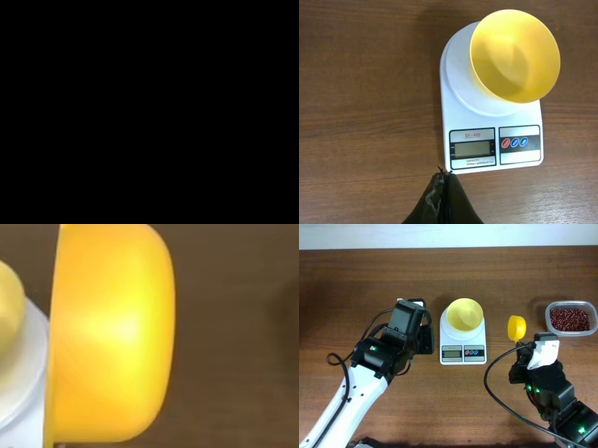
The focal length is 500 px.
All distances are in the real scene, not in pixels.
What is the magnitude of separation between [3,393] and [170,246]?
21.9 cm

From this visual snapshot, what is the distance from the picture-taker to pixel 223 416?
0.364m

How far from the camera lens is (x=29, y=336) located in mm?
358

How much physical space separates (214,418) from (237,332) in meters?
0.078

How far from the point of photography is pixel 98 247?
95mm

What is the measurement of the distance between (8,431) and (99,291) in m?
0.264

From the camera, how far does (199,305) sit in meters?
0.424

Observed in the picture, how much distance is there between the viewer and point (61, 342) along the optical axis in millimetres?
91

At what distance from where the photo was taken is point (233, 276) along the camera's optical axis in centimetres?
44.1

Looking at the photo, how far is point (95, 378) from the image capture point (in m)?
0.093

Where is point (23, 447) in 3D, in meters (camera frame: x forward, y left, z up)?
(0.325, 0.084, -0.074)

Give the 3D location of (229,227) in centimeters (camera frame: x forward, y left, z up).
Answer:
(47.9, -7.3, 10.2)

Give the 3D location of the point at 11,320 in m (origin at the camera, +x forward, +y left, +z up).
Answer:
(0.353, 0.101, 0.011)

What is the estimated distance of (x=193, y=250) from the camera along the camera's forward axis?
462mm

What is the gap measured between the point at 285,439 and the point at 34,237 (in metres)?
0.293

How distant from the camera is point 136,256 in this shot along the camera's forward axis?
9.6 centimetres
